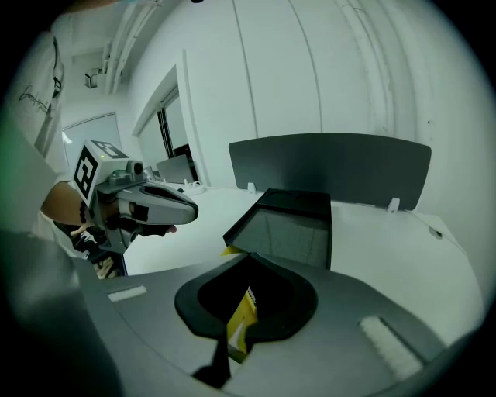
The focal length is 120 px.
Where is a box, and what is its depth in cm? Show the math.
Location: (290, 226)
Endpoints: (244, 214), (331, 232)
Size in pixels = sqrt((331 - 244)**2 + (232 - 214)**2) = 89 px
Actual size ~ 20.8 cm
Distance = focal length * actual size / size in pixels = 120 * 20.8 / 89 = 28.0 cm
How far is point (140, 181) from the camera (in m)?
0.146
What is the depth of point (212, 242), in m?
0.321
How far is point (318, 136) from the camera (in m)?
0.316
